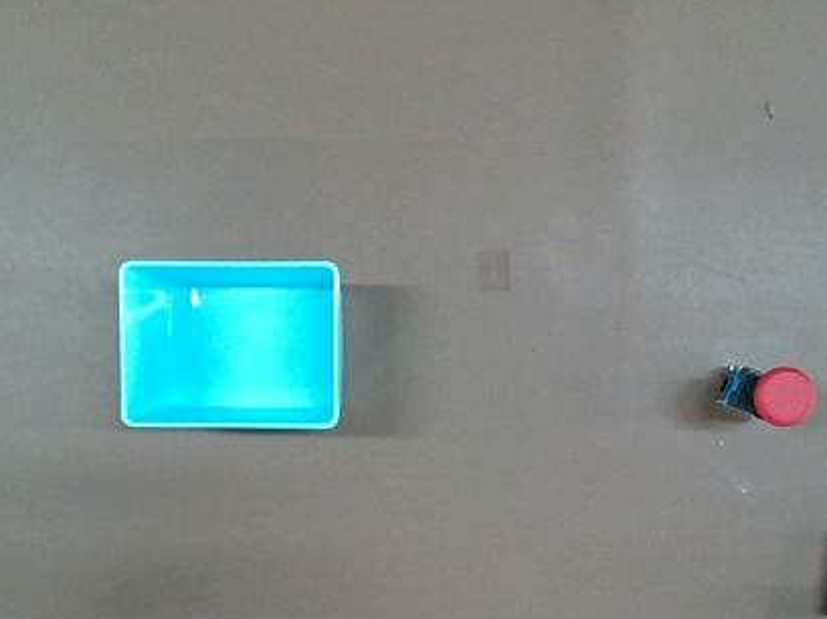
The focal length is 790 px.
What's the depth to the red button seen at (785, 391)? Use a full sentence.
Seen from the camera, the red button seen at (785, 391) lies at a depth of 19.6 inches.
What's the actual width across the red button seen at (785, 391)? Use a full sentence.
To grasp the red button seen at (785, 391), the gripper must open about 1.6 inches.
